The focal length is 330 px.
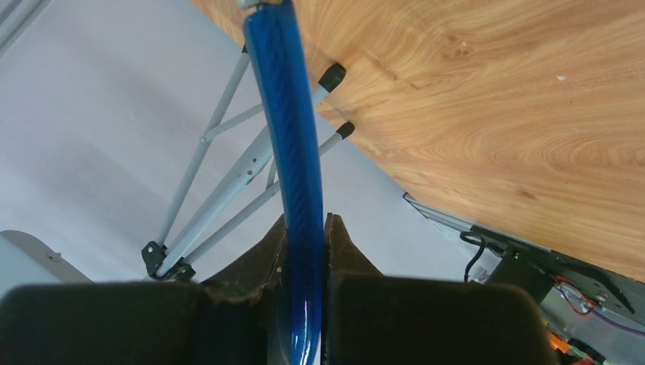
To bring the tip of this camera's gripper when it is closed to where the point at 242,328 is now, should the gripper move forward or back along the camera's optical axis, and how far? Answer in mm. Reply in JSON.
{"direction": "back", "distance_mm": 93}

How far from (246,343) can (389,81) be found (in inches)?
10.34

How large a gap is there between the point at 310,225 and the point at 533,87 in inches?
6.04

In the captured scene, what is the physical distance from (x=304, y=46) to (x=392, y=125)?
0.131 m

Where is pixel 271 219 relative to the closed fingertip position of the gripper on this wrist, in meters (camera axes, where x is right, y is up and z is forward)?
(-0.090, -0.059, 0.501)

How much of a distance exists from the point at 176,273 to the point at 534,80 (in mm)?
411

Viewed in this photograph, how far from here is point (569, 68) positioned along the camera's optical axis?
14.8 centimetres

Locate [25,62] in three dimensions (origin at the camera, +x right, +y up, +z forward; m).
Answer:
(-0.482, 0.194, 0.531)

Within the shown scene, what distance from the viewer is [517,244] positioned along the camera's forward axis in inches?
16.52

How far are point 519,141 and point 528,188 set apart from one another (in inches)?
2.82

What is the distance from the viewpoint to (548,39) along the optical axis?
142mm

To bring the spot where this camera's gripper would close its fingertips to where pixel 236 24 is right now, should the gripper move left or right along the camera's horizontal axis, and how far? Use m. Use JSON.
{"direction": "left", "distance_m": 0.111}

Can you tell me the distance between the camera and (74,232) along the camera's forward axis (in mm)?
583

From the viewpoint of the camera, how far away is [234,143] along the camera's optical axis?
617 mm

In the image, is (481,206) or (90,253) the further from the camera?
(90,253)

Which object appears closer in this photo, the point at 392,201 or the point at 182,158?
the point at 182,158

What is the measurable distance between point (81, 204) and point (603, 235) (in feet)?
2.387

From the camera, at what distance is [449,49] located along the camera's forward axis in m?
0.193

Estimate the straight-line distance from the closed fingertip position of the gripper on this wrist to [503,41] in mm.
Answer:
131

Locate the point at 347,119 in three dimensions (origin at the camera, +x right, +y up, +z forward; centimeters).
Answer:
(4.2, 9.2, 49.3)

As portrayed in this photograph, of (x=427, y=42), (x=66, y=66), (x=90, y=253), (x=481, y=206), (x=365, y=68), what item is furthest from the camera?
(x=90, y=253)

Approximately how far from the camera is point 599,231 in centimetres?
25.5

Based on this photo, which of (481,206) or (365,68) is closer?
(365,68)

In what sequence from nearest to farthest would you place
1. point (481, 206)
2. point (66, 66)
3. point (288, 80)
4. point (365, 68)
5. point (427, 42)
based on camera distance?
1. point (288, 80)
2. point (427, 42)
3. point (365, 68)
4. point (481, 206)
5. point (66, 66)

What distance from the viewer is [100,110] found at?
22.20 inches

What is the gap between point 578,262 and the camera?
338mm

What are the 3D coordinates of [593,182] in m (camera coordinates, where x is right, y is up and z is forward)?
(0.176, -0.001, 0.207)
